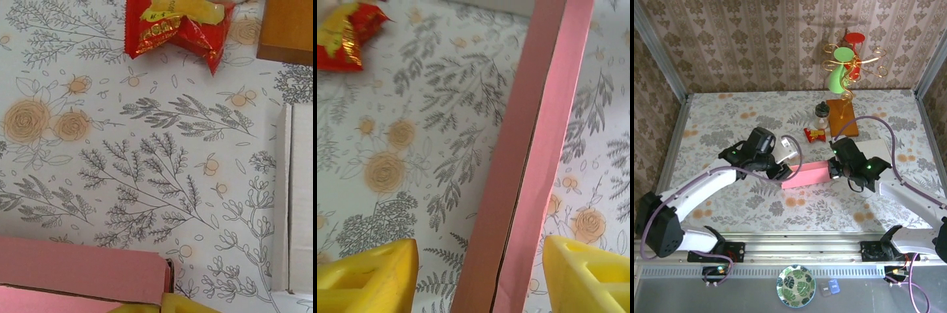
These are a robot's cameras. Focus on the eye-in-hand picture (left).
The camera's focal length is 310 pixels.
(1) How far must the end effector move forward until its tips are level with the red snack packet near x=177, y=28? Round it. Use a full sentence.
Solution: The forward distance from the fingertips along the approach axis to the red snack packet near x=177, y=28 is 19 centimetres.
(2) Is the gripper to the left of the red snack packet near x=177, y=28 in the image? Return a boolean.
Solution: True
